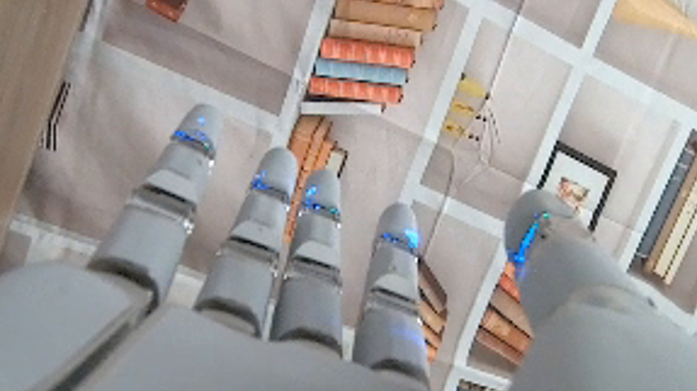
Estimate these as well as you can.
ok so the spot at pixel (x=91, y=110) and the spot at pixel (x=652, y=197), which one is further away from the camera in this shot spot at pixel (x=652, y=197)
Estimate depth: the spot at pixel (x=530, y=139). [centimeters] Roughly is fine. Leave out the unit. 63
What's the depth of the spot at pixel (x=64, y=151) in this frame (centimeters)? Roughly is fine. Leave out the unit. 53
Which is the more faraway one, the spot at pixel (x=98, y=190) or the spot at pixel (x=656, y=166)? spot at pixel (x=656, y=166)
